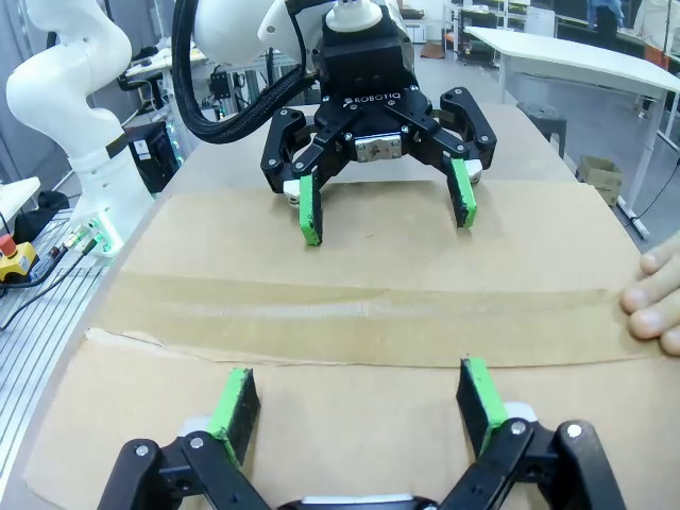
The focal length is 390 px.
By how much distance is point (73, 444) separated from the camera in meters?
0.129

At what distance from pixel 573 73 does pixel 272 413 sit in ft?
4.879

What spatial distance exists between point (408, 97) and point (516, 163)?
0.289 metres

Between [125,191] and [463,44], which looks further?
[463,44]

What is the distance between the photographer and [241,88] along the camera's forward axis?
2111 millimetres

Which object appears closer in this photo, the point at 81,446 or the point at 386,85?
the point at 81,446

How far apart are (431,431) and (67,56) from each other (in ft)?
2.101

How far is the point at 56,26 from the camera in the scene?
378 millimetres

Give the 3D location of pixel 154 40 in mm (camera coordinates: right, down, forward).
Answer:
(-2272, -2650, 3671)

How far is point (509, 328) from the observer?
6.84 inches

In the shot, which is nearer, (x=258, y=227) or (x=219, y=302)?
(x=219, y=302)

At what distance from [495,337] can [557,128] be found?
2.103 metres

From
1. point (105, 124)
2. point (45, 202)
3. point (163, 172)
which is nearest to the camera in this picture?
point (105, 124)

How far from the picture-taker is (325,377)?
0.526ft

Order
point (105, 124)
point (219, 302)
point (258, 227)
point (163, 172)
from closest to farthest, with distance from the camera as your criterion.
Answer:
point (219, 302) < point (258, 227) < point (105, 124) < point (163, 172)

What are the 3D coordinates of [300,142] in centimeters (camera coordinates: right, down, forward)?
(-3.7, -9.8, 30.2)

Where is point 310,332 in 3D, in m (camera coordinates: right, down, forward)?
(-0.016, 0.032, 0.178)

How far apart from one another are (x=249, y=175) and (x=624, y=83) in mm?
1465

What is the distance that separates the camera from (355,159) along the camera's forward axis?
29.1 centimetres

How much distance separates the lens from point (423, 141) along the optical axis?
26.9 cm

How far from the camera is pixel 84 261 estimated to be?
24.67 inches

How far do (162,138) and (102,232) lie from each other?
1528 mm

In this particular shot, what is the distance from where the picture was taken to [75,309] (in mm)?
536
